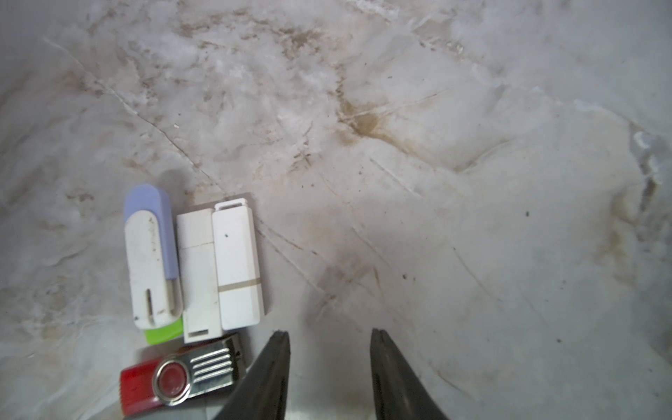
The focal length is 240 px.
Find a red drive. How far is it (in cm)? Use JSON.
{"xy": [201, 369], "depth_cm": 10.2}
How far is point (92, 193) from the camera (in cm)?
13.0
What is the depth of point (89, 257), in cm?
12.4
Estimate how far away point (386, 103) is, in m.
0.125
